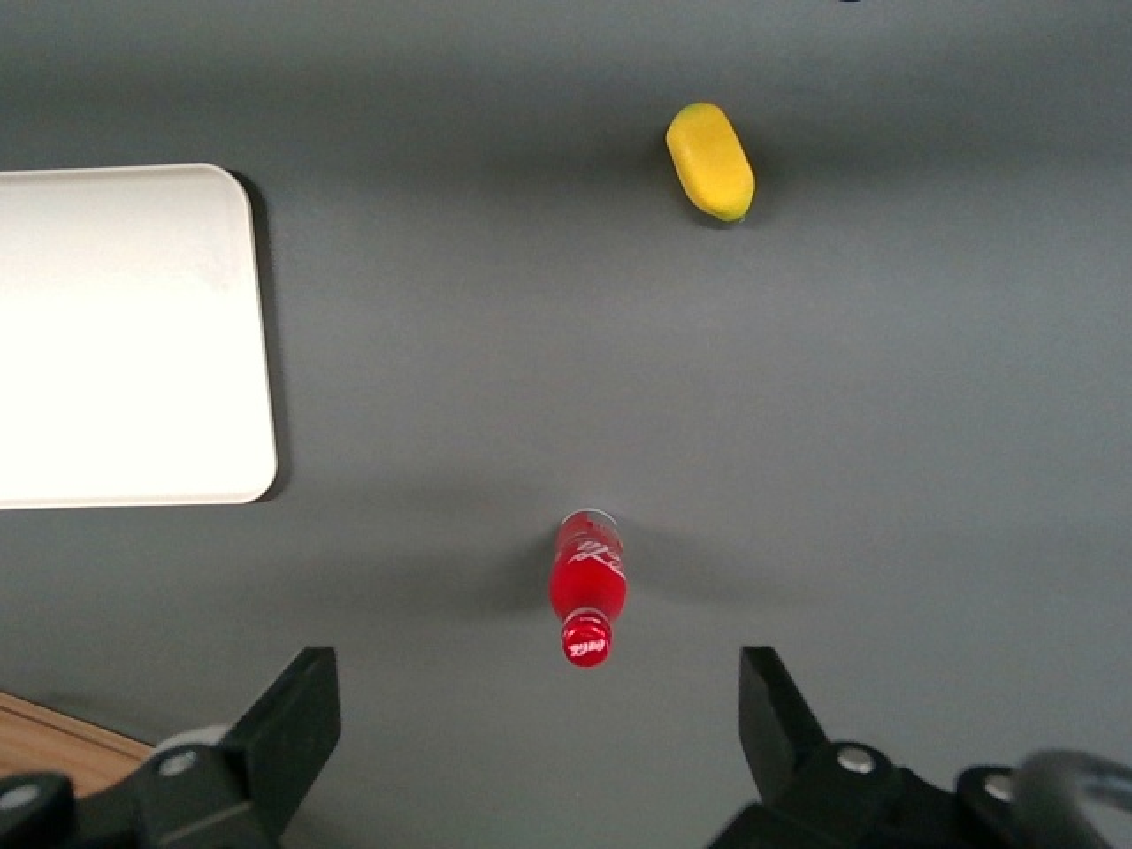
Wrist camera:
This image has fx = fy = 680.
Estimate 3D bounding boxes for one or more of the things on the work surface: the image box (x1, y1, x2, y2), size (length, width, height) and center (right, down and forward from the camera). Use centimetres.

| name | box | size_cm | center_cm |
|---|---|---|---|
| red bottle | [550, 509, 628, 667] | [4.5, 4.4, 18.5] | [1.5, 9.6, 47.2] |

